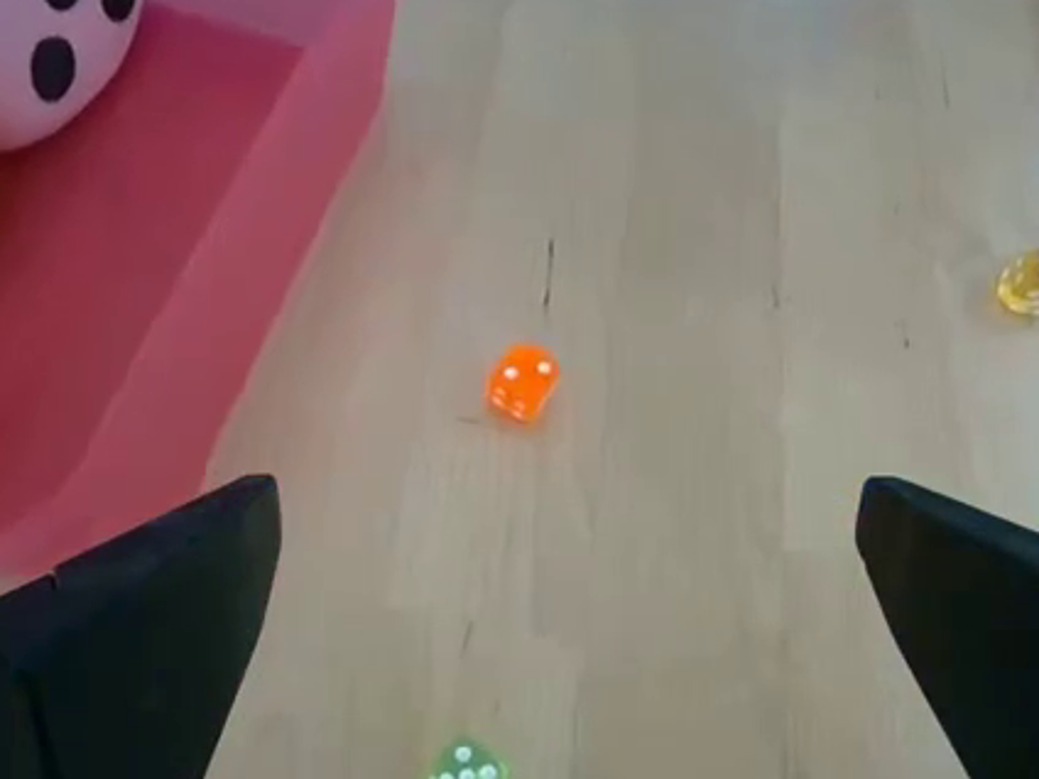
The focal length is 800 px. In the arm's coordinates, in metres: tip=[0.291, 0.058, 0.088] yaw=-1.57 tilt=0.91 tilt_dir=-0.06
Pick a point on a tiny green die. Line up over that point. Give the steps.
Tiny green die: pixel (471, 770)
Where the gripper would land: (506, 649)
Gap right in the image ≈ -0.008 m
Gap up in the image ≈ -0.025 m
Image right, in the arm's axes = (cos(yaw), sin(yaw)) = (cos(-1.57), sin(-1.57)) = (0.001, -1.000)
Image up, in the arm's axes = (-sin(yaw), cos(yaw)) = (1.000, 0.001)
Move = gap right × image right + gap up × image up = -0.008 × (0.001, -1.000) + (-0.025) × (1.000, 0.001) = (-0.025, 0.008) m
New position = tip + move = (0.291, 0.058) + (-0.025, 0.008) = (0.266, 0.066) m
Length of the move = √((-0.025)² + 0.008²) = 0.026 m
Already lined up (within 0.02 m)? 0.026 ≥ 0.02, so no
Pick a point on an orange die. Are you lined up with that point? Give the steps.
Orange die: pixel (520, 385)
Where the gripper would land: (506, 649)
Gap right in the image ≈ 0.003 m
Gap up in the image ≈ 0.064 m
Image right, in the arm's axes = (cos(yaw), sin(yaw)) = (cos(-1.57), sin(-1.57)) = (0.001, -1.000)
Image up, in the arm's axes = (-sin(yaw), cos(yaw)) = (1.000, 0.001)
Move = gap right × image right + gap up × image up = 0.003 × (0.001, -1.000) + 0.064 × (1.000, 0.001) = (0.064, -0.003) m
New position = tip + move = (0.291, 0.058) + (0.064, -0.003) = (0.355, 0.055) m
Length of the move = √(0.064² + (-0.003)²) = 0.064 m
Lined up (within 0.02 m)? 0.064 ≥ 0.02, so no
